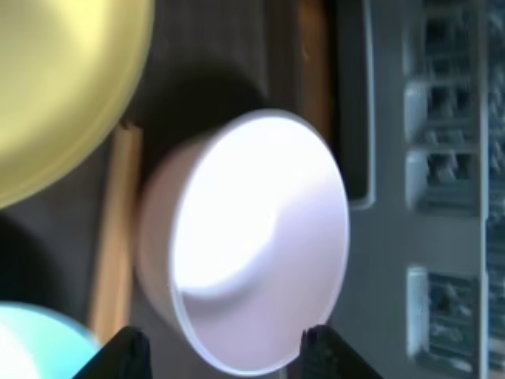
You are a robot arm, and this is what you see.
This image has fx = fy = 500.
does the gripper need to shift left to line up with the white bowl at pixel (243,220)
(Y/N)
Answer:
N
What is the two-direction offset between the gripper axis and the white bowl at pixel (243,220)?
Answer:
right 1.2 centimeters; down 7.5 centimeters
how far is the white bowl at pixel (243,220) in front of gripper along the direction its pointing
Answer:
17.1 centimeters
